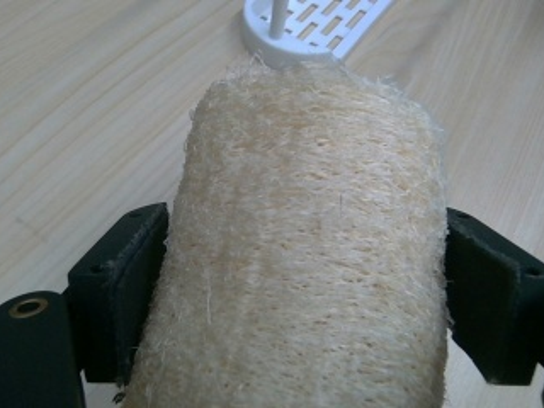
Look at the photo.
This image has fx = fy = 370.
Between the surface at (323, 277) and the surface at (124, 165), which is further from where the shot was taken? the surface at (124, 165)
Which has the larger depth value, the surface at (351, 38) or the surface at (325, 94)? the surface at (351, 38)
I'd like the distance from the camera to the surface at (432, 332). 6.6 cm
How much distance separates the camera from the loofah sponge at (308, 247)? 6.3 cm
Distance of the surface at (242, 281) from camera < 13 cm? yes
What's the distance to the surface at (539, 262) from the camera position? 7.0 cm
